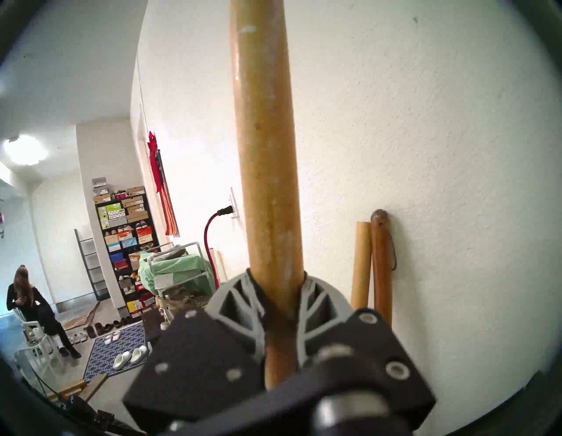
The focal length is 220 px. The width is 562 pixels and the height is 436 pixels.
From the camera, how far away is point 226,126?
2.464 ft

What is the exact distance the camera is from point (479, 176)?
0.825 ft

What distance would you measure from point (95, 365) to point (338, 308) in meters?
3.197

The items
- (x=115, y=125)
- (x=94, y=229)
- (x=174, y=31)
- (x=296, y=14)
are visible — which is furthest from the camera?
(x=115, y=125)

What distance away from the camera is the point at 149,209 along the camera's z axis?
325.8 centimetres

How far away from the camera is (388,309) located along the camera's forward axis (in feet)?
1.146

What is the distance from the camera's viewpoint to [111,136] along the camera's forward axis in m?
3.111

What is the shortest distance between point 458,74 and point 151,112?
2168 mm

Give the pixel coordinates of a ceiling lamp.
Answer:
[26,150]

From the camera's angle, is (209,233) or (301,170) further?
(209,233)

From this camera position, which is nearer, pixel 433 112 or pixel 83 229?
pixel 433 112

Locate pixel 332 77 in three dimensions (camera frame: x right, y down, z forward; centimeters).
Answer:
(10.7, -27.1, 39.2)

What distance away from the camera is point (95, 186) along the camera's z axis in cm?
288.4

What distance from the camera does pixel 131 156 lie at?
325.9cm

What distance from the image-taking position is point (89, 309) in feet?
12.908

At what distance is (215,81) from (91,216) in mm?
3394

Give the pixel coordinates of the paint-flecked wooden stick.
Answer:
[267,171]

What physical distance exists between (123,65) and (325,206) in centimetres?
304.5

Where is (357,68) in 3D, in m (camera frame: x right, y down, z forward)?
(0.143, -0.265, 0.349)
